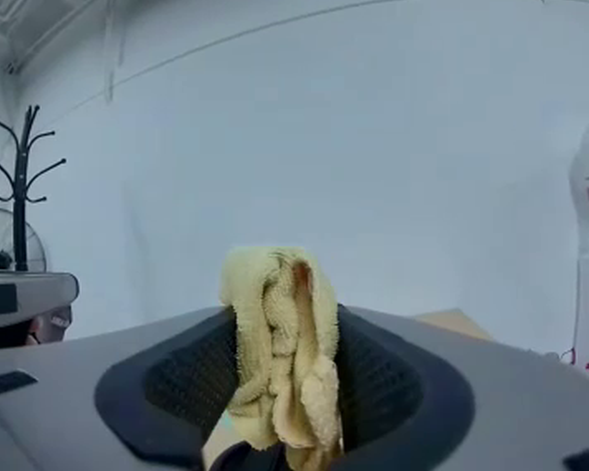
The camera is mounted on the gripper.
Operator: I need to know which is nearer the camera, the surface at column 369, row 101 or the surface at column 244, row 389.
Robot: surface at column 244, row 389
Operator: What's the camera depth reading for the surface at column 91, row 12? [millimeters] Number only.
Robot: 1268
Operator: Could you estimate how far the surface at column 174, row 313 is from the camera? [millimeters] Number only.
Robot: 1189
